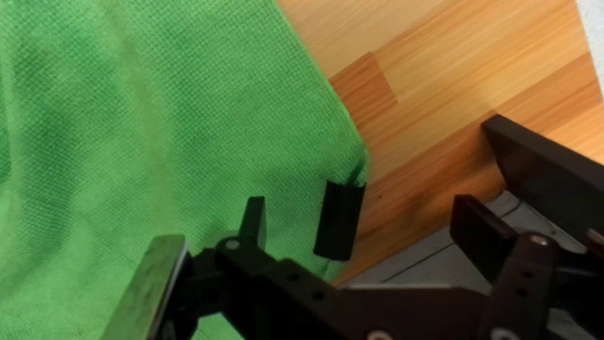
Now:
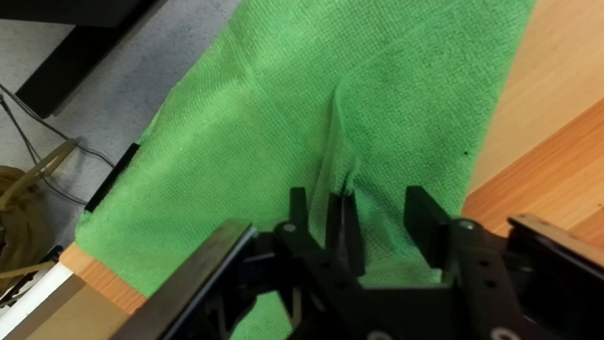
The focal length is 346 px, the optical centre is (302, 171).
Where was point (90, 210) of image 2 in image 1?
out of view
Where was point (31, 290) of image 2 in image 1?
out of view
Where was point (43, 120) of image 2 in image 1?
out of view
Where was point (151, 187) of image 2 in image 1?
out of view
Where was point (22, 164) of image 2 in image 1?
out of view
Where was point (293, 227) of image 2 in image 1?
on the gripper
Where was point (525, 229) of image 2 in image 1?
on the gripper
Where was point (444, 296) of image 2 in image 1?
on the gripper
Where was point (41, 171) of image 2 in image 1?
out of view
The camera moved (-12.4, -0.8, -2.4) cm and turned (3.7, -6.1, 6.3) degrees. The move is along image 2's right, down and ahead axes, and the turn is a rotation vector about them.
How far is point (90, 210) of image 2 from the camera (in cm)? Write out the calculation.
Match in image 1: out of view, so can't triangulate
Depth ≈ 22.7 cm
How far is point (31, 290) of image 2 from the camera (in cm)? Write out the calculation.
Match in image 1: out of view, so can't triangulate
Depth ≈ 27.2 cm
